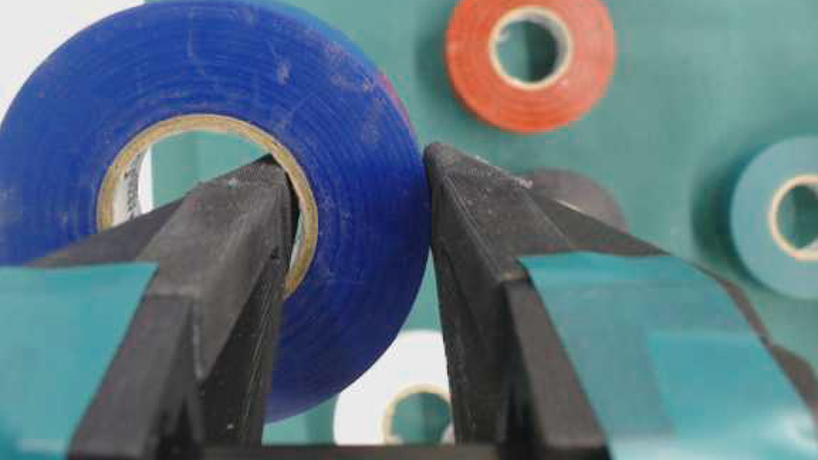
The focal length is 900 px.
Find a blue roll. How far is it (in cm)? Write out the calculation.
Position in the image: (781, 264)
Opposite edges: (773, 145), (773, 288)
Size in pixels = 288 − 145 = 143 px
Real size ≈ 6.4 cm
Distance = focal length × real size / size in pixels = 900 × 6.4 / 143 = 40.3 cm
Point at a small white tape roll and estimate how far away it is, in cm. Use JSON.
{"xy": [409, 369], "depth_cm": 39.7}
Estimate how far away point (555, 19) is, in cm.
40.8
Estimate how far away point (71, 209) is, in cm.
14.6
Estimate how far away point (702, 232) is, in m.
0.42
